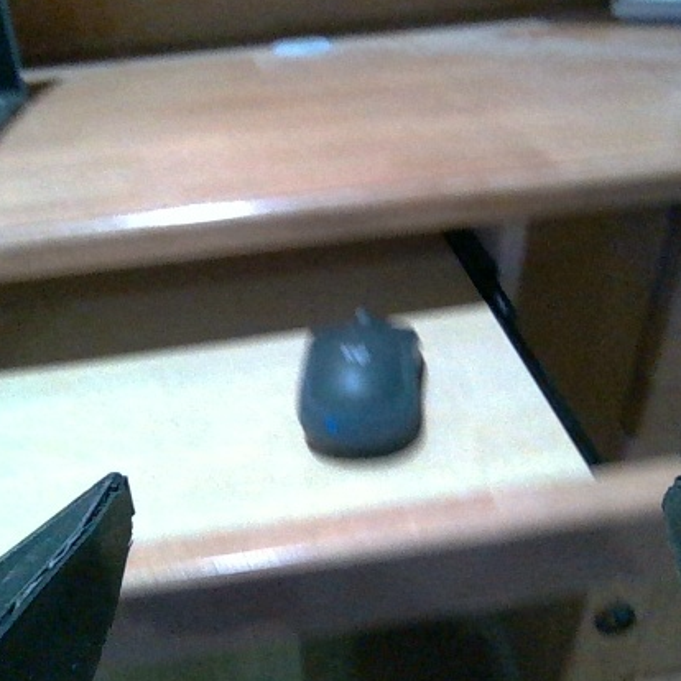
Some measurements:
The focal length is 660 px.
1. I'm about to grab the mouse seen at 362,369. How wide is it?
roughly 5.5 cm
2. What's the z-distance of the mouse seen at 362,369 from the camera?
roughly 28.9 cm
